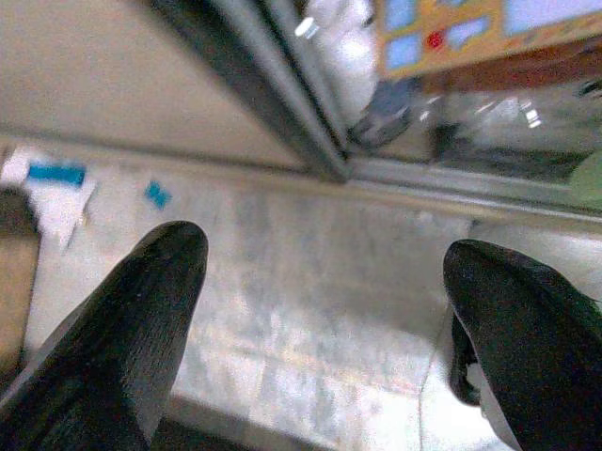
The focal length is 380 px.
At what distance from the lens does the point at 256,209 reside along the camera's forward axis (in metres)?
0.728

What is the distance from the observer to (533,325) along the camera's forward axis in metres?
0.068

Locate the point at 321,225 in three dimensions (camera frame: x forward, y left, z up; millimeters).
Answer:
(699, -31, 0)

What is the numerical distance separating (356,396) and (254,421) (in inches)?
7.61

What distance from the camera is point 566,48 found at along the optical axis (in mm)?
283

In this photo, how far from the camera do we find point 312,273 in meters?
0.701

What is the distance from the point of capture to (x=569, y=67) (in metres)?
0.302

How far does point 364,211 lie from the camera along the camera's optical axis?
68.1cm

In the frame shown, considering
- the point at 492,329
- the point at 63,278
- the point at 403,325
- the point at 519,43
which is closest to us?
the point at 492,329

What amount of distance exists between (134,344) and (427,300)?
639 millimetres

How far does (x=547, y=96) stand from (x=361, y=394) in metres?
0.510

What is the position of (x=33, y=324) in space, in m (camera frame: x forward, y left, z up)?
(0.859, 0.608, -0.224)

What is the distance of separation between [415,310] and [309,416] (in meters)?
0.258

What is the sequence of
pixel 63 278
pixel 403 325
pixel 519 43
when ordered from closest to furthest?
pixel 519 43, pixel 403 325, pixel 63 278

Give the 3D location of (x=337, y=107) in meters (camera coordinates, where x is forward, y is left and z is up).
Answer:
(0.409, -0.036, 0.126)

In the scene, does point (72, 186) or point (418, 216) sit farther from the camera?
point (72, 186)

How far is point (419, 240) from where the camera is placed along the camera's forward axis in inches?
25.95

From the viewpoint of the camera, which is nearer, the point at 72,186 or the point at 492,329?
the point at 492,329

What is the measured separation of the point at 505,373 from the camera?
0.077 metres

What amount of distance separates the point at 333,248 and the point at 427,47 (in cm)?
42.5

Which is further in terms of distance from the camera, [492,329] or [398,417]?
[398,417]

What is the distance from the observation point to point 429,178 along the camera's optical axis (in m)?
0.569

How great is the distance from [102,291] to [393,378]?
63.4cm
